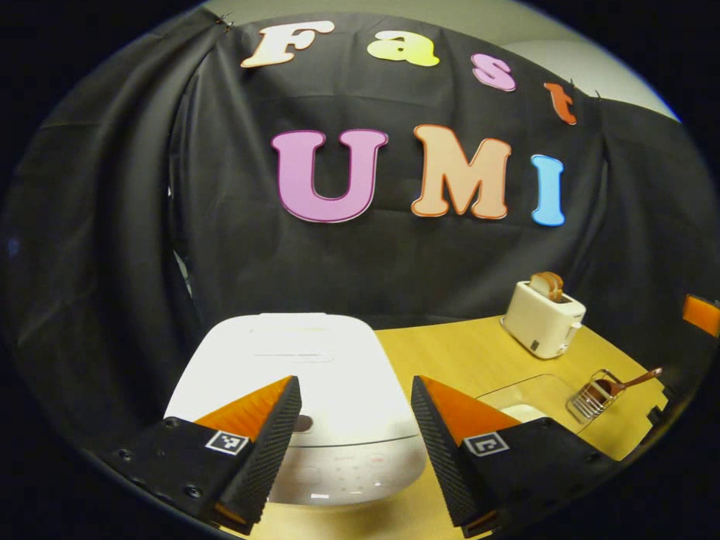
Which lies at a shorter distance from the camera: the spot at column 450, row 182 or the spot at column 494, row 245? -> the spot at column 450, row 182
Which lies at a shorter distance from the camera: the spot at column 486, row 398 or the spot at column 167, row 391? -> the spot at column 486, row 398
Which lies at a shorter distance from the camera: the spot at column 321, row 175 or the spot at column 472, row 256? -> the spot at column 321, row 175
